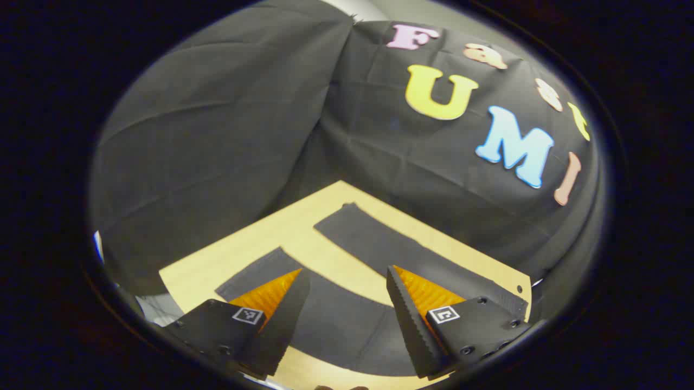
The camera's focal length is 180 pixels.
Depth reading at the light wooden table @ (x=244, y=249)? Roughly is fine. ~41 cm.
